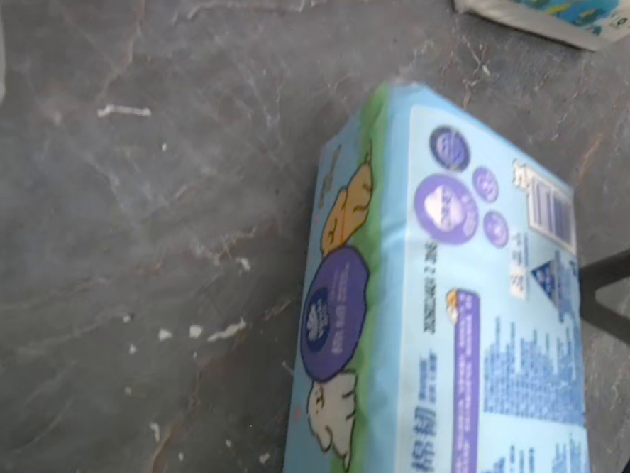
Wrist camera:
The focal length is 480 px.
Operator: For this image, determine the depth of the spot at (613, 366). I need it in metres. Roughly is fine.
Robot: ~0.26 m
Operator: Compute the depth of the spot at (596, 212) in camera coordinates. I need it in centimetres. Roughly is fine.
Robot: ~29 cm
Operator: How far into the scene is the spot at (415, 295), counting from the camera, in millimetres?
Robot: ~130 mm
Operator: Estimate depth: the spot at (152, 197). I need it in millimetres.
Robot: ~169 mm
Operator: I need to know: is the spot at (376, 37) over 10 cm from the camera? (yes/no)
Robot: yes
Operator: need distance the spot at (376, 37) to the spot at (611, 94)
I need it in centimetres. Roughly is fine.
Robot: ~22 cm
